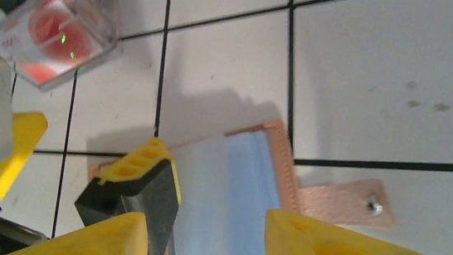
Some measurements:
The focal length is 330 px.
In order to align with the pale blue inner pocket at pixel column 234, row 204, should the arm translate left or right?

That's right.

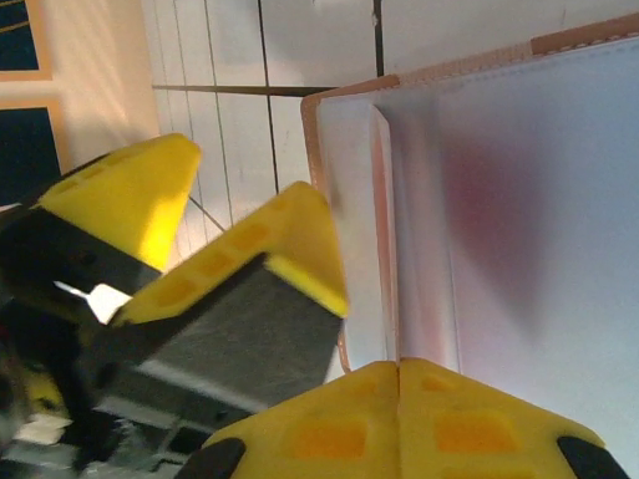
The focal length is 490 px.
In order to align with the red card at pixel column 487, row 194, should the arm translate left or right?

That's right.

